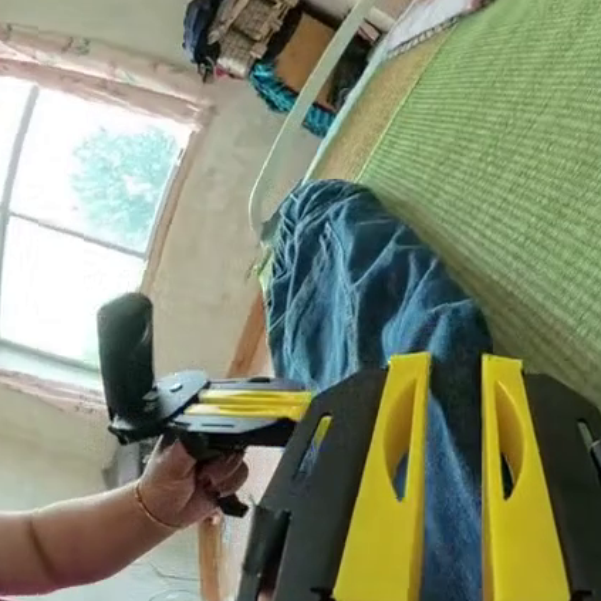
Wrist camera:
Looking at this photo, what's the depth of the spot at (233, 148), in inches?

134.4 inches or so.

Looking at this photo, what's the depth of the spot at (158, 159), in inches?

136.5 inches or so.

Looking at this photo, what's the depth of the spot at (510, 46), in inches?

15.0 inches or so.

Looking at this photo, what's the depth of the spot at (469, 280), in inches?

12.3 inches or so.

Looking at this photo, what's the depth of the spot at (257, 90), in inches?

107.8 inches or so.

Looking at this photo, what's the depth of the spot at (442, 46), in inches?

22.3 inches or so.

